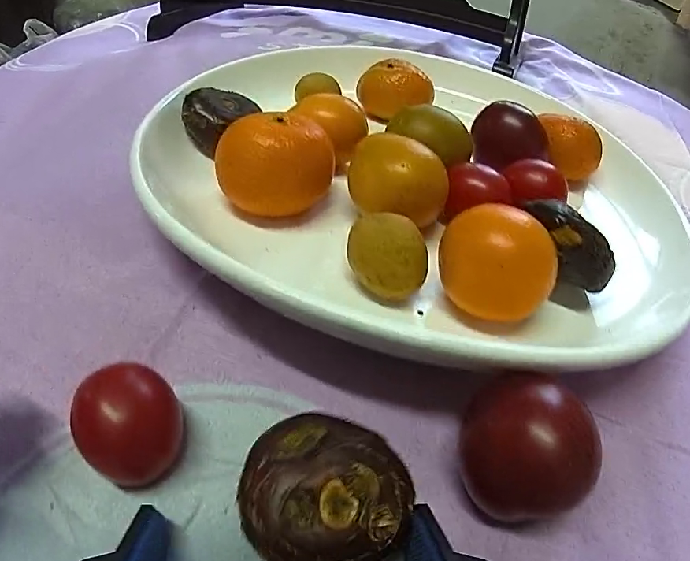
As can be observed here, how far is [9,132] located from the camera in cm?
26.9

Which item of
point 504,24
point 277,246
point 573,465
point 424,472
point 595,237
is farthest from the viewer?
point 504,24

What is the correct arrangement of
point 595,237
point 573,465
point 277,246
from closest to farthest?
point 573,465, point 595,237, point 277,246

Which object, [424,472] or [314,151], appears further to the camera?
[314,151]

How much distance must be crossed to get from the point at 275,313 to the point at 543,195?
0.122 metres

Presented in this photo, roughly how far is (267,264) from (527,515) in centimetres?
11.7

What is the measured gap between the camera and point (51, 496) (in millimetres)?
108

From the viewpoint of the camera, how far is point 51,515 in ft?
0.341

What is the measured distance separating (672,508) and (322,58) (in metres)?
0.292

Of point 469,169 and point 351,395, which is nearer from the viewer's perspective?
point 351,395

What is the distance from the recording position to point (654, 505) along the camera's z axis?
0.408 ft

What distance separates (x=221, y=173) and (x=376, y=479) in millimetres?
127

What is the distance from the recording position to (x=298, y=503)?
0.099 metres

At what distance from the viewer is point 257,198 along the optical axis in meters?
0.177

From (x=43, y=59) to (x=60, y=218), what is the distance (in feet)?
0.995

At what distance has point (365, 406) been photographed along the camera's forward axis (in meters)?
0.141

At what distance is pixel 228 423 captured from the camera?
132 millimetres

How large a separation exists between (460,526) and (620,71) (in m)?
1.073

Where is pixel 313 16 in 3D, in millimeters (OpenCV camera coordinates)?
(-24, -283, 459)

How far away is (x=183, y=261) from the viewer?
17.8 centimetres

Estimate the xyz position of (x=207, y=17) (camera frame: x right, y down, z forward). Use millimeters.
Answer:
(-145, -317, 495)

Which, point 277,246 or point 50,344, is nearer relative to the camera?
point 50,344

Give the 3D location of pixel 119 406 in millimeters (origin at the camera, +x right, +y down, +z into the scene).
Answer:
(-55, 29, 107)
